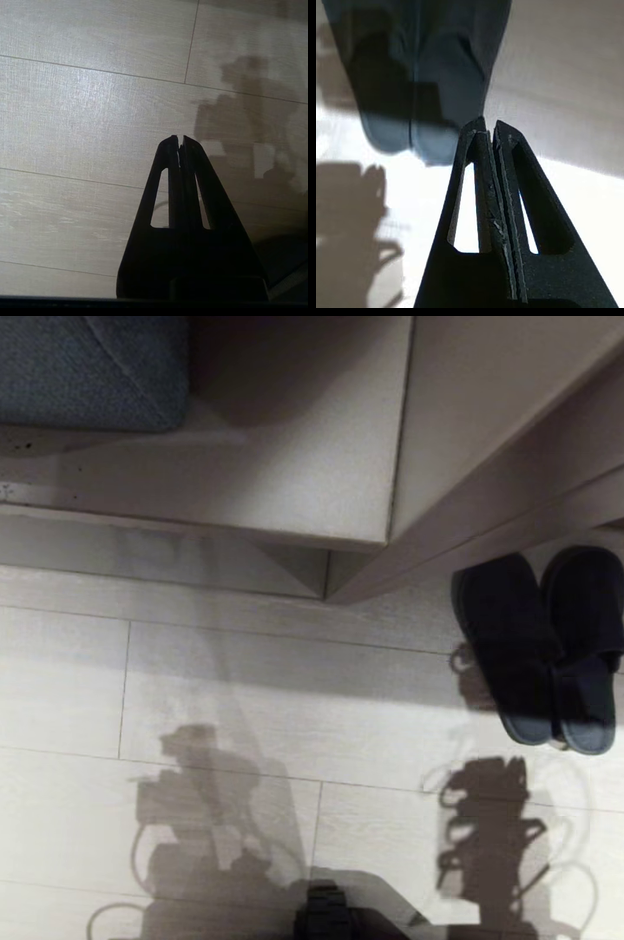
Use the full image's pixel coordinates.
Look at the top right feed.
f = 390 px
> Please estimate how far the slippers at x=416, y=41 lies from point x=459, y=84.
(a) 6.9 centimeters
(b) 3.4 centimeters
a
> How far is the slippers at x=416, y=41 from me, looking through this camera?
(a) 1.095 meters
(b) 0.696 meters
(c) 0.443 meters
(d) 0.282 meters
c
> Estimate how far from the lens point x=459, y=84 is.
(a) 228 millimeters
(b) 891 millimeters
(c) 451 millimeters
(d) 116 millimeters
c
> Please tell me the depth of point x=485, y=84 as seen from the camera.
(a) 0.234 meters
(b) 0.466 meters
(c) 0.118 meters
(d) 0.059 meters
b
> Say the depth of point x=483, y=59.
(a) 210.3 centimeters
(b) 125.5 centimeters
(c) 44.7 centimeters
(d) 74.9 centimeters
c
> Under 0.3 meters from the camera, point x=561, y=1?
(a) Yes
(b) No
b
